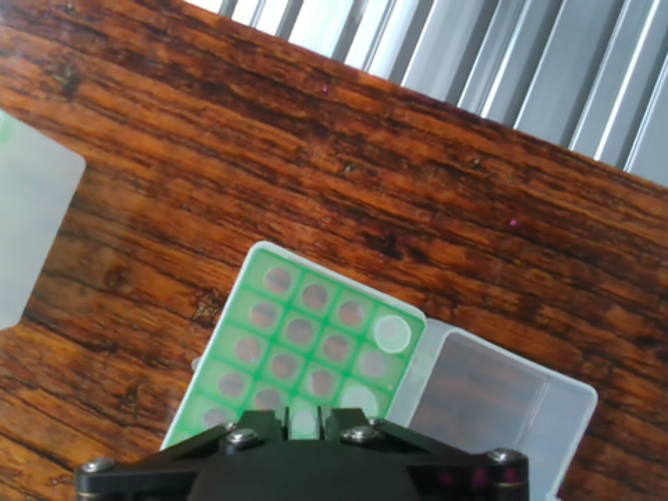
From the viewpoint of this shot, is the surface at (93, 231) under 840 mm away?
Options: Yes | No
Yes

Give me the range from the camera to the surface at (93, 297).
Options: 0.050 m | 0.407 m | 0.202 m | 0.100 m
0.407 m

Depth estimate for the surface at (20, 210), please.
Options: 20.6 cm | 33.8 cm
33.8 cm

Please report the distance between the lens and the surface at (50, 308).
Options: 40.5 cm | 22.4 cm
40.5 cm

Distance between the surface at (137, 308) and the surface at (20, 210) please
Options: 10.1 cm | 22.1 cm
10.1 cm

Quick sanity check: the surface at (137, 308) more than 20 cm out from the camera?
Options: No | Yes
Yes

